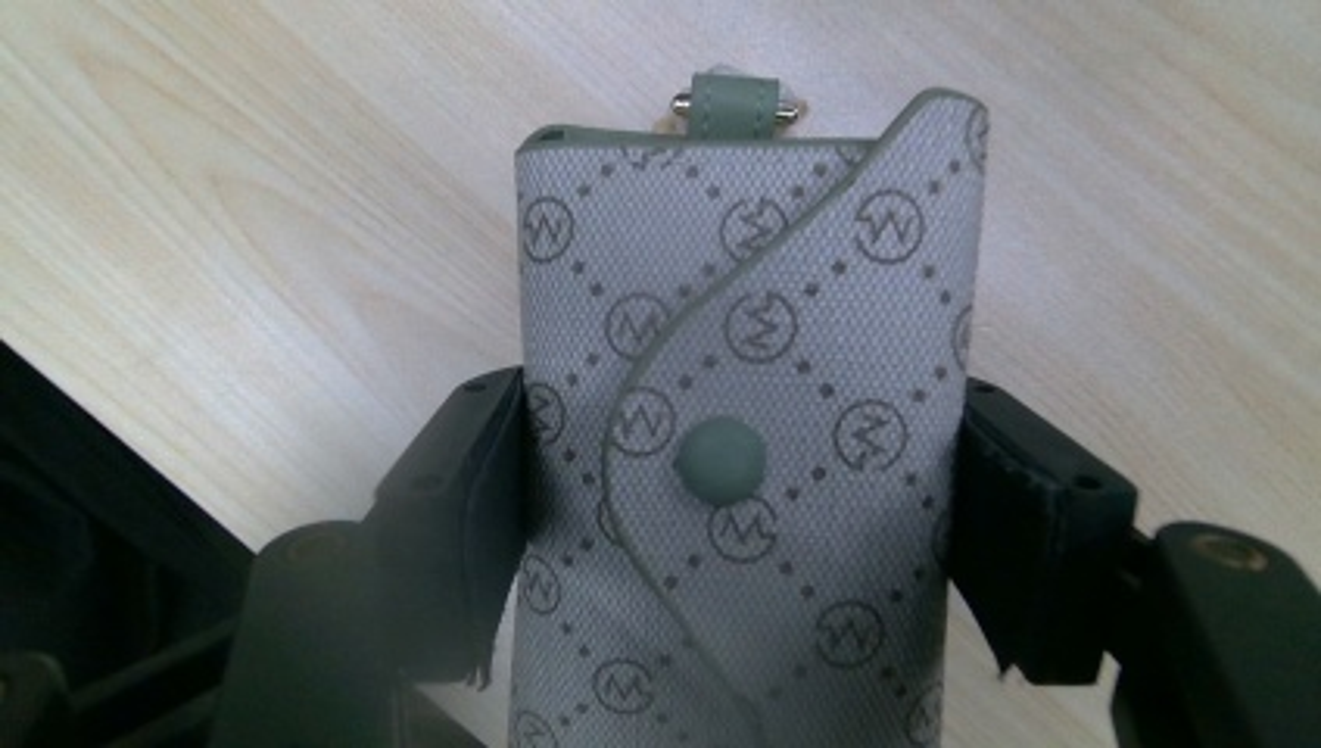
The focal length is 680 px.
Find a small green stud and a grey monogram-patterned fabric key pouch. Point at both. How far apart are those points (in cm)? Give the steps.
Small green stud: at (721, 447), depth ≈ 7.5 cm
Grey monogram-patterned fabric key pouch: at (749, 263), depth ≈ 7.3 cm
Difference in the image plane ≈ 2.0 cm
Depth difference = 7.5 - 7.3 = 0.2 cm
Straight-line distance = √(difference in the image plane² + depth difference²) = √(2.0² + 0.2²) = 2.0 cm
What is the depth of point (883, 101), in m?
0.139
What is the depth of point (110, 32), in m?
0.153
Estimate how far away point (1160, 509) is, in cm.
14.9
